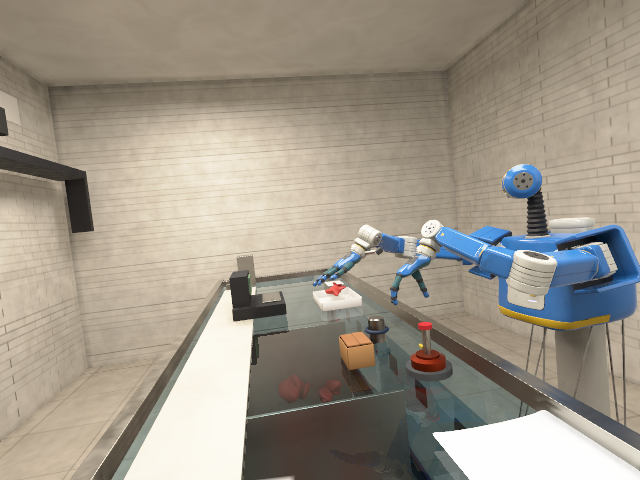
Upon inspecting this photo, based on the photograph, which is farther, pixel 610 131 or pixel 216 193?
pixel 216 193

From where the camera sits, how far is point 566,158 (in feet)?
10.027

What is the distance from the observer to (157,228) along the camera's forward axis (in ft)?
13.980

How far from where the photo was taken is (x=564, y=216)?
3.141 meters

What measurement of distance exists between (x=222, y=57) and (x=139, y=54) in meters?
0.776

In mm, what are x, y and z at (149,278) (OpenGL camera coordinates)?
(-1992, -450, -4271)

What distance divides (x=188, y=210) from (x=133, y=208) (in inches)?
23.87

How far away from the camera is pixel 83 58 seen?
3475mm

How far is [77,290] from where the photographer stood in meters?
4.152

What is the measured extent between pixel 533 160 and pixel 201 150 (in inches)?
138.48

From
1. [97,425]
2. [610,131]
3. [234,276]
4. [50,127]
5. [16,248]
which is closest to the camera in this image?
[234,276]

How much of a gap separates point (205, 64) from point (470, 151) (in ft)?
10.380

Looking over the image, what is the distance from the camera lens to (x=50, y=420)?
9.988ft

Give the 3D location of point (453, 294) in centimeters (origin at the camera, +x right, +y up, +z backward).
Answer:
(178.8, -73.0, -489.7)

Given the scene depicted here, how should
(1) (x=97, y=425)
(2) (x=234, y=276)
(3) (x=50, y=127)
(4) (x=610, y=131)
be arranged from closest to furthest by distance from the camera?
(2) (x=234, y=276), (4) (x=610, y=131), (1) (x=97, y=425), (3) (x=50, y=127)

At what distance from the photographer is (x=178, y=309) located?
4.338m

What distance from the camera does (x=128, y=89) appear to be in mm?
4147

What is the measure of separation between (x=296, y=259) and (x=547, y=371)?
2.780 m

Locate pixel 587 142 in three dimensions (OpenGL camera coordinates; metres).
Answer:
(2.084, 0.760, -2.849)

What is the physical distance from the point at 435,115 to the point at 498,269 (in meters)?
4.281

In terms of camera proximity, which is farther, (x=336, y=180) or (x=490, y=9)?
(x=336, y=180)

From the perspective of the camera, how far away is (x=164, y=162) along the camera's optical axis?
4.242m

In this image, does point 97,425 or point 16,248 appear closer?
point 97,425
